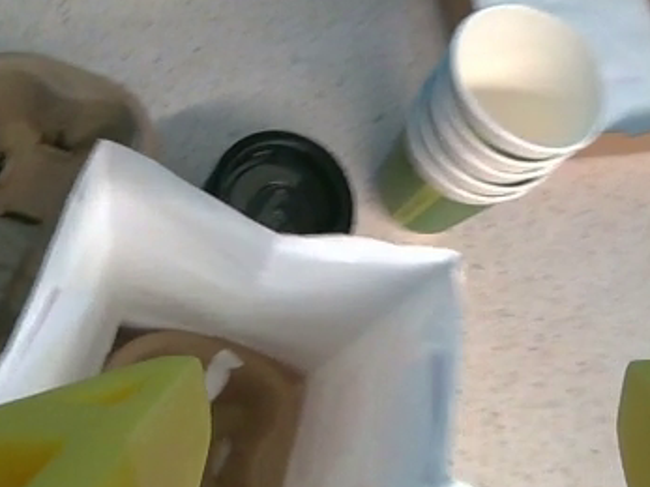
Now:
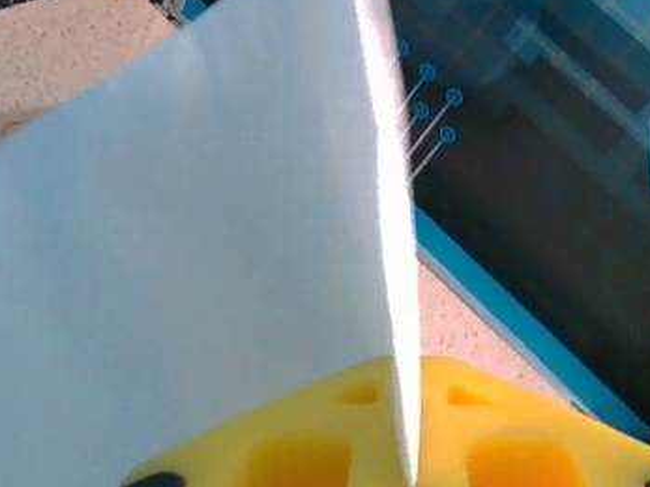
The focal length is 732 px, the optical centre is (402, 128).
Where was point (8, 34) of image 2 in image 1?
out of view
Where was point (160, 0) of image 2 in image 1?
out of view
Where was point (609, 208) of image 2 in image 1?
out of view
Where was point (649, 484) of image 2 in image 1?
on the gripper
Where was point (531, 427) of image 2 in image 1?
on the gripper
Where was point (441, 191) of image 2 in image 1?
out of view
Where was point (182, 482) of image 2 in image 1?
on the gripper
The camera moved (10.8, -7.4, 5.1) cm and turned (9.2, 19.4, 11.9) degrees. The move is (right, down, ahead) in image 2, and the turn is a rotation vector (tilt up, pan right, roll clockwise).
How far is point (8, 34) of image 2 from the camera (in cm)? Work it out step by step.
Match in image 1: out of view, so can't triangulate
Depth ≈ 67.1 cm
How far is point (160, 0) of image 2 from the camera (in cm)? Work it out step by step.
Match in image 1: out of view, so can't triangulate
Depth ≈ 82.9 cm
